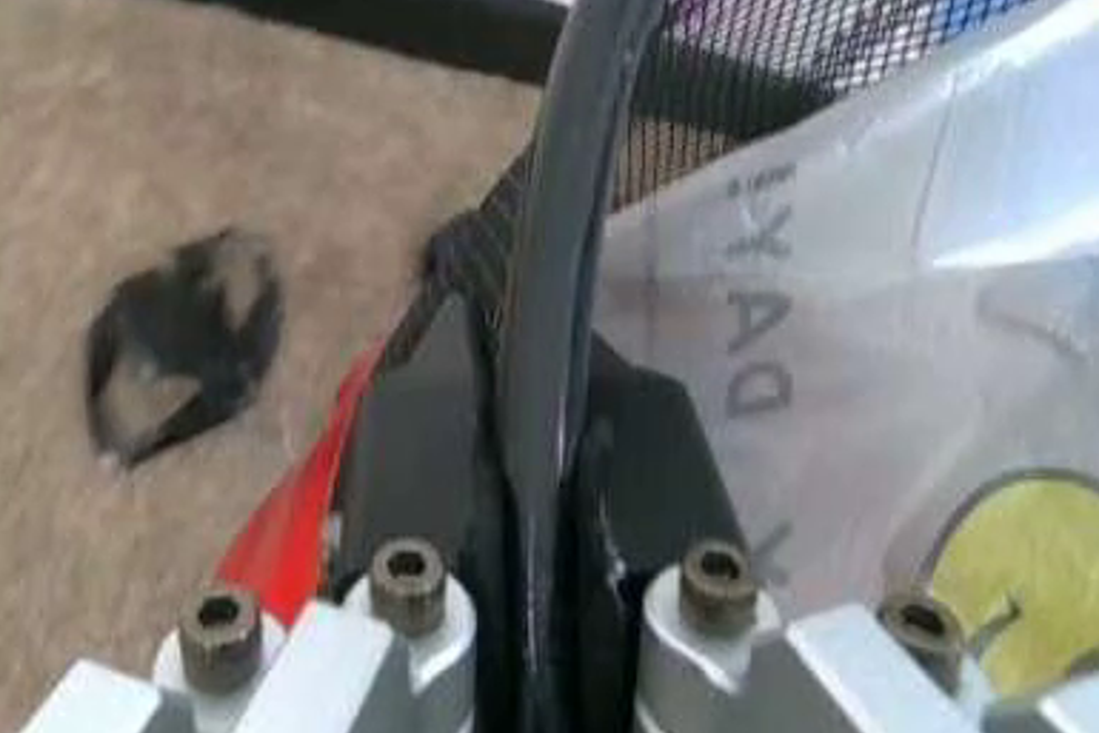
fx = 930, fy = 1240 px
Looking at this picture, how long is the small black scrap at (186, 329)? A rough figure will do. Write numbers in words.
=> Nine centimetres
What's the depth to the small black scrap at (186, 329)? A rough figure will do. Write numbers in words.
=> Forty centimetres
